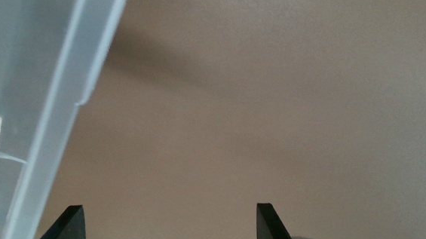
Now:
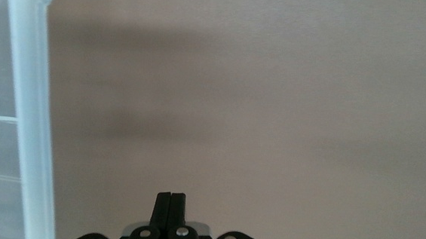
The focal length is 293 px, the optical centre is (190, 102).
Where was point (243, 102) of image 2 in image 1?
[193, 124]
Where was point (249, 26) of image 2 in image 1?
[219, 66]
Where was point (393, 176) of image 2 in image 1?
[284, 205]
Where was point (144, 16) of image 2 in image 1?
[129, 27]
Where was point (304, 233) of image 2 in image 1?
[206, 231]
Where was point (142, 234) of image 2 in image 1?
on the gripper
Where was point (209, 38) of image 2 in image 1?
[182, 65]
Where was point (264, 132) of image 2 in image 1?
[202, 152]
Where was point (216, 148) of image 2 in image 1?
[158, 154]
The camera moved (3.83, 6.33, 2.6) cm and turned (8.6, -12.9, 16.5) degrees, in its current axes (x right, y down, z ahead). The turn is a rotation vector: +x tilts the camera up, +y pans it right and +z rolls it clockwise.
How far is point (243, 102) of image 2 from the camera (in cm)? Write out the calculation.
Same point in image 1: (193, 124)
Lens distortion: small
Corrected for the turn = (193, 124) rotated by (-8.6, 12.9, -16.5) degrees = (273, 158)
Shift in y = 158 - 102 = 56 px
Pixels from centre = 158 - 102 = 56 px
Depth = (focal length × move down - pixels from centre × move ahead) / shift = (293 × 6.33 - 56 × 2.6) / 56 = (1854.69 - 145.6) / 56 = 1709.09 / 56 = 30.5 cm
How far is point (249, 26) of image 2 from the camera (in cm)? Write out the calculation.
Same point in image 1: (219, 66)
Lens distortion: small
Corrected for the turn = (219, 66) rotated by (-8.6, 12.9, -16.5) degrees = (281, 92)
Shift in y = 92 - 26 = 66 px
Pixels from centre = 92 - 102 = -10 px
Depth = (focal length × move down - pixels from centre × move ahead) / shift = (293 × 6.33 - (-10) × 2.6) / 66 = (1854.69 - (-26)) / 66 = 1880.69 / 66 = 28.5 cm
